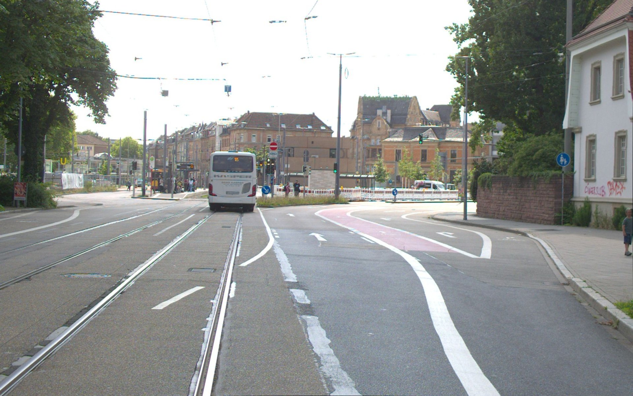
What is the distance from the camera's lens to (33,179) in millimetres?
56730

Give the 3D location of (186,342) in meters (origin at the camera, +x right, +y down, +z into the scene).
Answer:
(-1.22, 1.40, 10.76)

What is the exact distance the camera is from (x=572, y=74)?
6150 cm

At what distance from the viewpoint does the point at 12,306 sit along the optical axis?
1320cm

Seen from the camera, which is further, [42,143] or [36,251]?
[42,143]

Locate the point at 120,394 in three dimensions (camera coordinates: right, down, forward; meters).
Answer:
(-1.39, 1.42, 8.07)

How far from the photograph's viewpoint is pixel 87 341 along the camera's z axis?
10.7 metres

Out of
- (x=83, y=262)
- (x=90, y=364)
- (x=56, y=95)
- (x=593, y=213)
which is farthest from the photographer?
(x=56, y=95)

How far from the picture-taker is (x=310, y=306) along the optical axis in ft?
47.4

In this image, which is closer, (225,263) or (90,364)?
(90,364)

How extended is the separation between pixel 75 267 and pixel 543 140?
40.3m

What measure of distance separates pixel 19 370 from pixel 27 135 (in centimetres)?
5321

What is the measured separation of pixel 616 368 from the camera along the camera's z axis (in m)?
10.9

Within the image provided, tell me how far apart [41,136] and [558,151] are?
2703cm

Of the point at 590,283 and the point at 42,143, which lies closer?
the point at 590,283

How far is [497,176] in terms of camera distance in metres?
64.8

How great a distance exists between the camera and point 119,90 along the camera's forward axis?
61.6 m

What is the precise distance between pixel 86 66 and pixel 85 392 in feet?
147

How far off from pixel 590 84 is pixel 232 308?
38911 millimetres

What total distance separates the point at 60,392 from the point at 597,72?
43.9 m

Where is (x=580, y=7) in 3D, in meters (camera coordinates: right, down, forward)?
(12.45, -8.67, 52.85)

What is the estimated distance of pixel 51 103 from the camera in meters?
58.6

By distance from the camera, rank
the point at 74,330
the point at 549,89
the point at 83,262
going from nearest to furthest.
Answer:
the point at 74,330 → the point at 83,262 → the point at 549,89
